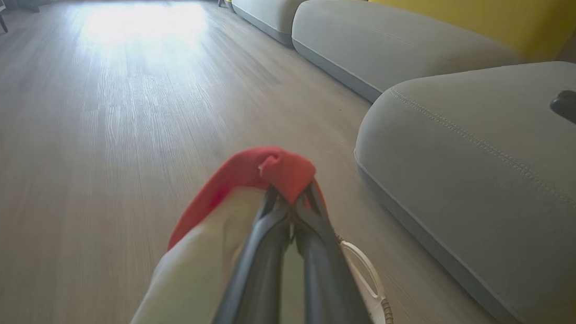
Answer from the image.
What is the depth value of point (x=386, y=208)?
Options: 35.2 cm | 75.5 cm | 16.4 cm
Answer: 75.5 cm
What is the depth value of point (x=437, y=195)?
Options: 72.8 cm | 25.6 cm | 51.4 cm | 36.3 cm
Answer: 51.4 cm
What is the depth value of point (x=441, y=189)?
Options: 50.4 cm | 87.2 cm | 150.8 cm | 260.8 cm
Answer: 50.4 cm
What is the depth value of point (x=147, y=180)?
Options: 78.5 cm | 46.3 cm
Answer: 78.5 cm
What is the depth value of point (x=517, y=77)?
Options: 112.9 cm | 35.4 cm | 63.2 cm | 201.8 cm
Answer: 63.2 cm
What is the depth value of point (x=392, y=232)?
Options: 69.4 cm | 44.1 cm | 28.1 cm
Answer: 69.4 cm
